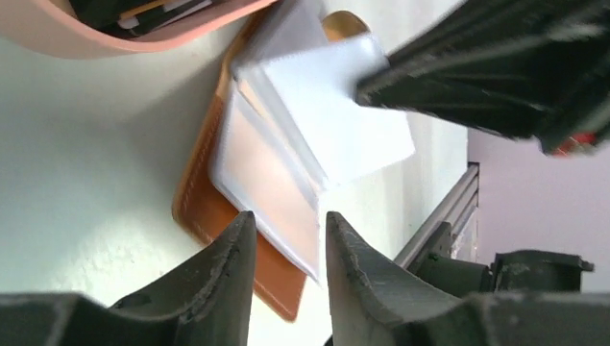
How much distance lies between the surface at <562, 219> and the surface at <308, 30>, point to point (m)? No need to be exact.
0.62
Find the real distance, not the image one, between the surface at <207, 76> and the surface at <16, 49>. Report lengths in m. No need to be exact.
0.08
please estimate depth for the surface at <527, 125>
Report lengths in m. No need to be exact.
0.18
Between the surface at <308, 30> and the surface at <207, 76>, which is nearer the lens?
surface at <207, 76>
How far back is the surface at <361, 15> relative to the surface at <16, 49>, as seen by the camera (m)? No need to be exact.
0.18
